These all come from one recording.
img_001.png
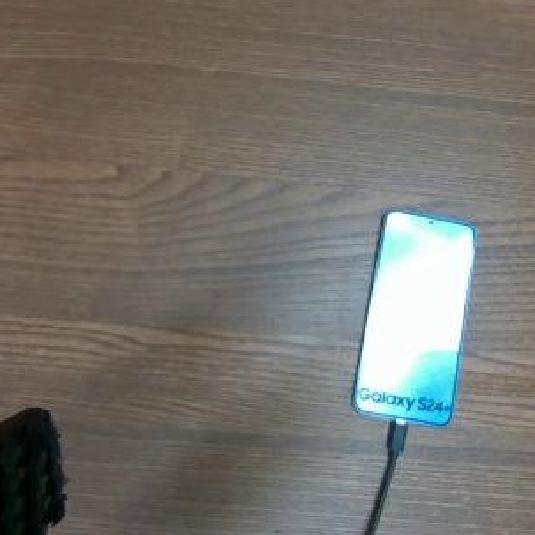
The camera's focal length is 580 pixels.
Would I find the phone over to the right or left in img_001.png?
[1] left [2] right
2
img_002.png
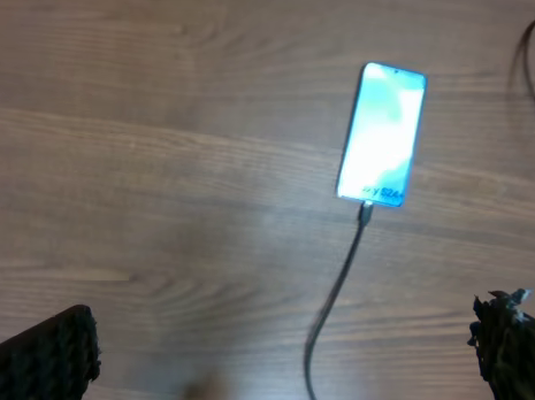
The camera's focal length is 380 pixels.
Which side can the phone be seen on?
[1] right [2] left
1
